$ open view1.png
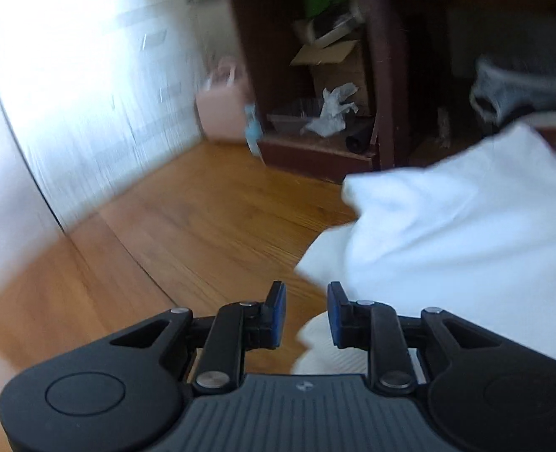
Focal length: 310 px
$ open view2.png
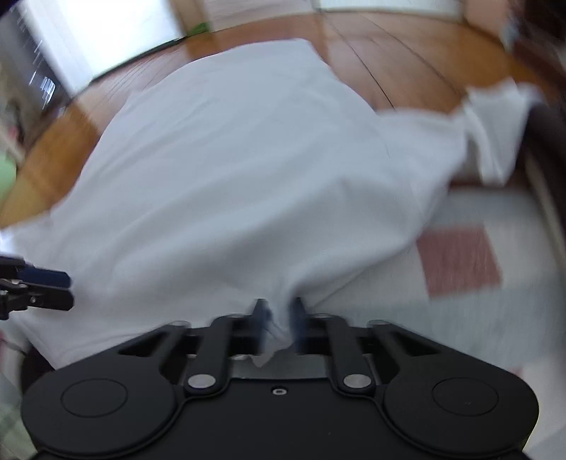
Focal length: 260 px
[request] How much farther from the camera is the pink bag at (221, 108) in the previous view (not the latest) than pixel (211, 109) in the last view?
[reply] 68.0 centimetres
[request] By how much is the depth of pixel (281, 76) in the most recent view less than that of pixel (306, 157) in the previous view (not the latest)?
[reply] 36.5 centimetres
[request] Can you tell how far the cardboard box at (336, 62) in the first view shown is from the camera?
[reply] 68.6 centimetres
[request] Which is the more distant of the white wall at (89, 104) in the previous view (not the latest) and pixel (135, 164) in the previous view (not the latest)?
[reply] pixel (135, 164) in the previous view (not the latest)
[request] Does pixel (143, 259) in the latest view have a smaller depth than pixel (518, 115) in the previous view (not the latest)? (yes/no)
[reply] yes
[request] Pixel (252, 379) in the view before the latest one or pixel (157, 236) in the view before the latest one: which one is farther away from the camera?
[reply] pixel (157, 236) in the view before the latest one
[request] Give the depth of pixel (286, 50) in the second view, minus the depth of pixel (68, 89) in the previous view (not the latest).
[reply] -37.1 centimetres
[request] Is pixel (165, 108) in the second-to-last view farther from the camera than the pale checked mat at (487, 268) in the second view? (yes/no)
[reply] yes
